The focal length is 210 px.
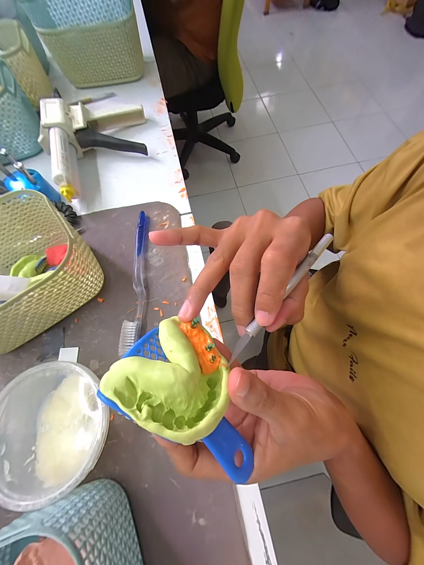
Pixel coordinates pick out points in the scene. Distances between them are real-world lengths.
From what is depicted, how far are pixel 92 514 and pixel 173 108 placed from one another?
1.43m

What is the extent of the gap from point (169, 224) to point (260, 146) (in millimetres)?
1370

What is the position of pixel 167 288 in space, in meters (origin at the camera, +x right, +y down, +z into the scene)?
(-0.056, 0.008, 0.261)

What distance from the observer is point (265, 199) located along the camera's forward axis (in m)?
1.47

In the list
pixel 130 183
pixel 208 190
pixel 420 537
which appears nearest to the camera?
pixel 420 537

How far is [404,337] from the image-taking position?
17.6 cm

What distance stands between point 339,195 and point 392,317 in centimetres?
22.1

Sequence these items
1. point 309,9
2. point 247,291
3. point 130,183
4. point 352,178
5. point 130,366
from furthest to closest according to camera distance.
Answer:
point 309,9, point 352,178, point 130,183, point 247,291, point 130,366

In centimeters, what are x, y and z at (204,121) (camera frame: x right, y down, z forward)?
(-5.0, -101.6, 131.6)

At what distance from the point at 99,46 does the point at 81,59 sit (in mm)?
40

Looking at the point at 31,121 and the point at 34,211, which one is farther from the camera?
the point at 31,121

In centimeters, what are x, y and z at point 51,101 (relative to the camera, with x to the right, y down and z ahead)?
(-23.5, -26.5, 30.6)

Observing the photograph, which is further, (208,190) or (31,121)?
(208,190)

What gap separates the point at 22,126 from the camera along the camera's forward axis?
1.025 feet

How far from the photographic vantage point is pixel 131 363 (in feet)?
0.37

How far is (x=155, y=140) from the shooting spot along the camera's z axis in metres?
0.35

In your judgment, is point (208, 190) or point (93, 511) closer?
point (93, 511)

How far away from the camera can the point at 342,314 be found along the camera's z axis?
0.861 feet

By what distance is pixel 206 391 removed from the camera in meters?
0.13

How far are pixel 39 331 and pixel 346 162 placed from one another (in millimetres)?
2314

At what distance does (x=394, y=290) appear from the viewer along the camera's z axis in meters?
0.19

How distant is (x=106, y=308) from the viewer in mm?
254
